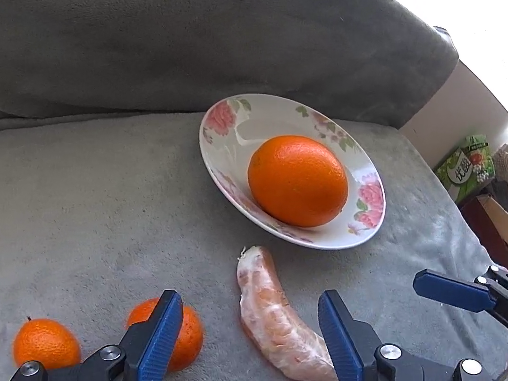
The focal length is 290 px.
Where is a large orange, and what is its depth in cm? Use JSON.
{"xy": [297, 180], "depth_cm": 18.7}
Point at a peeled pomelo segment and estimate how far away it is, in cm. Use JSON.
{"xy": [281, 323], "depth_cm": 15.8}
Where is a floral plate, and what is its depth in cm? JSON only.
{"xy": [370, 190], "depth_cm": 26.1}
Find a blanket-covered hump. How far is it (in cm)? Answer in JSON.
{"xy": [144, 30], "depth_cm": 17.2}
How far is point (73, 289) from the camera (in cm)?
14.6
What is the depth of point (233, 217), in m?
0.22
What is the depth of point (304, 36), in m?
0.24
